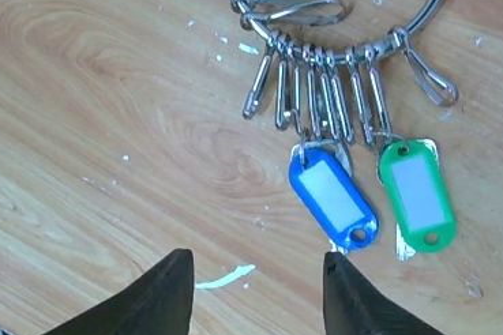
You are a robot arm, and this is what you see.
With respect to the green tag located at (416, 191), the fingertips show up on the left side of the frame.
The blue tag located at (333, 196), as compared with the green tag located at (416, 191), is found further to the left in the image.
